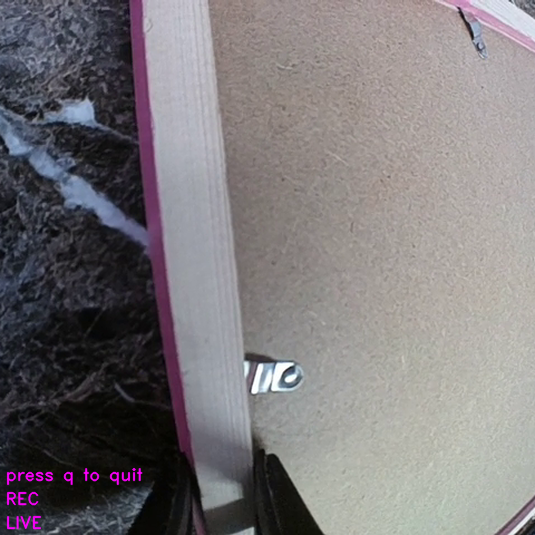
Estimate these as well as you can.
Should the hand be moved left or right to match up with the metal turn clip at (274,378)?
Right
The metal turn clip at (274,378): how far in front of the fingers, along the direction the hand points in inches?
0.5 inches
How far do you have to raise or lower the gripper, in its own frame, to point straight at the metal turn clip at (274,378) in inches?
Up 0.9 inches
